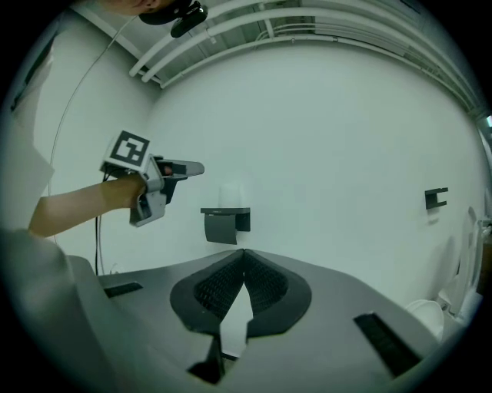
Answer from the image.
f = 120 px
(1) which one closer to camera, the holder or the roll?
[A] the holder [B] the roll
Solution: A
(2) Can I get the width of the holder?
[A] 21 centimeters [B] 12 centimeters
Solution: B
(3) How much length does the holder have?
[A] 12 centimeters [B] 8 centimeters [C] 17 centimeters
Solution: C
